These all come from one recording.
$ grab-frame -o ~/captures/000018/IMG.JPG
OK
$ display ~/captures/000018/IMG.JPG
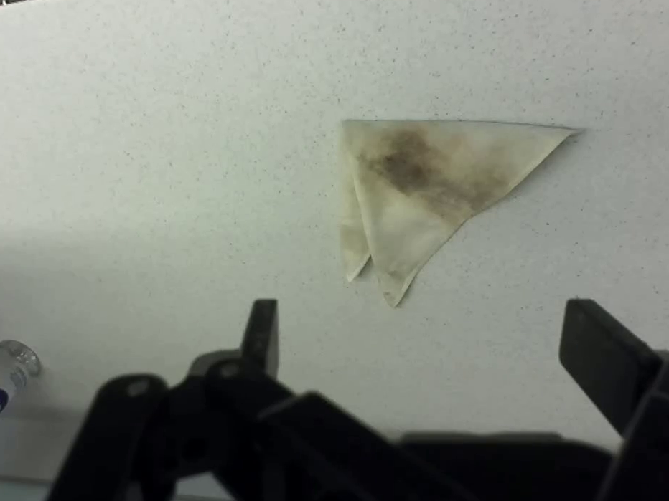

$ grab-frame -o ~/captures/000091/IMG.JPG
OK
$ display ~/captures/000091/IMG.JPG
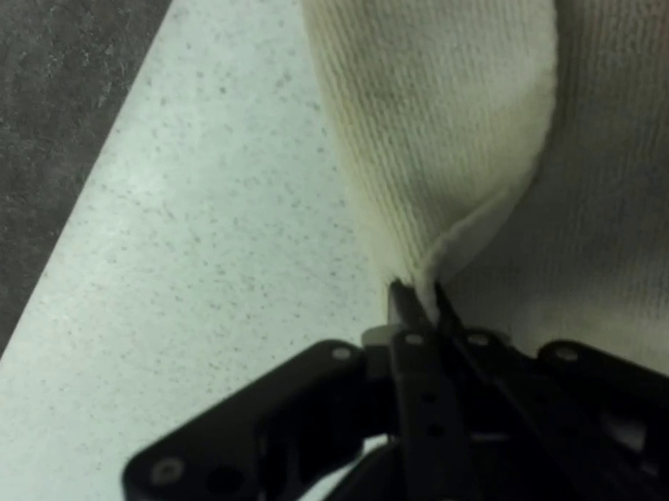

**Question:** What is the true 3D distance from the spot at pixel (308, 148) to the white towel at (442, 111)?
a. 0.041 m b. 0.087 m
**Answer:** a.

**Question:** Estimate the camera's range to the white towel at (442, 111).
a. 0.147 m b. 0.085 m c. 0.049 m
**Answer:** a.

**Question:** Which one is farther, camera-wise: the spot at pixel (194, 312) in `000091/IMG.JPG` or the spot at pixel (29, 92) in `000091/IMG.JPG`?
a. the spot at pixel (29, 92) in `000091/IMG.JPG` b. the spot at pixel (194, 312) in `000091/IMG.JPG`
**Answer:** a.

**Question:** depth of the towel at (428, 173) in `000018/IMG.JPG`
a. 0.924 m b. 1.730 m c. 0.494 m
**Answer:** c.

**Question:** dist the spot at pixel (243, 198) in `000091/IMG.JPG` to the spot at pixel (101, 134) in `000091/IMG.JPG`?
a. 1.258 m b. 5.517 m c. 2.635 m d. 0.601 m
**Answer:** a.

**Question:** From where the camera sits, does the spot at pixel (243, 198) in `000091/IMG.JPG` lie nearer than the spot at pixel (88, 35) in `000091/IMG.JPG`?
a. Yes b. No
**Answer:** a.

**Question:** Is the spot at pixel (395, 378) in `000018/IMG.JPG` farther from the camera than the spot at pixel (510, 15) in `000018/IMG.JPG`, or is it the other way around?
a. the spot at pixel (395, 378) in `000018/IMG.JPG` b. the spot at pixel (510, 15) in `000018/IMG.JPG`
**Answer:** a.

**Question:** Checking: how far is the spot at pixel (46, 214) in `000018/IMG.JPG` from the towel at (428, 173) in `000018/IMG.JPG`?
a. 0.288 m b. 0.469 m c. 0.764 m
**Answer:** b.

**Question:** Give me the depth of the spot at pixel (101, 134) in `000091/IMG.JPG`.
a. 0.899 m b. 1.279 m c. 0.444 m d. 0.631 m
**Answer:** b.

